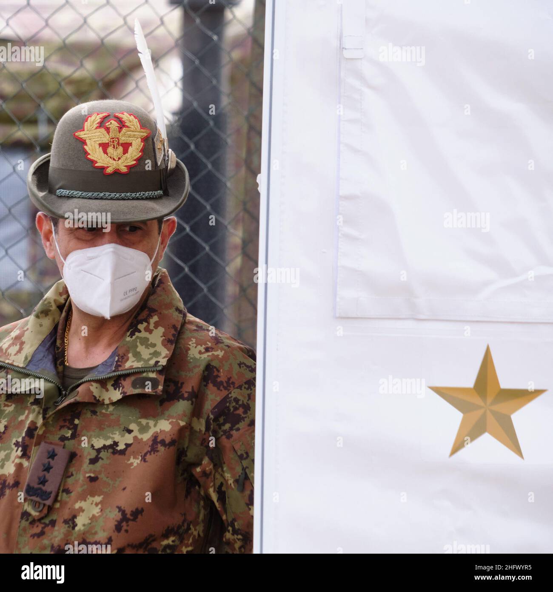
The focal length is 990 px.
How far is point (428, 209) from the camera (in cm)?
137.8
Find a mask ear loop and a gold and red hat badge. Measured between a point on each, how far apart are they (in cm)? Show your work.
Mask ear loop: pixel (56, 243), depth ≈ 162.8 cm
Gold and red hat badge: pixel (113, 141), depth ≈ 162.9 cm
Difference in the image plane ≈ 19.1 cm
Depth difference = 162.9 - 162.8 = 0.1 cm
Total distance = √(difference in the image plane² + depth difference²) = √(19.1² + 0.1²) = 19.1 cm
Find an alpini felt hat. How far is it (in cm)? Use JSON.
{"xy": [109, 166], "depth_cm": 162.6}
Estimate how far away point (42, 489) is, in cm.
156.3
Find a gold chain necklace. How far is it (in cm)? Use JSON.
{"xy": [66, 337], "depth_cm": 172.8}
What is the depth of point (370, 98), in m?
1.373
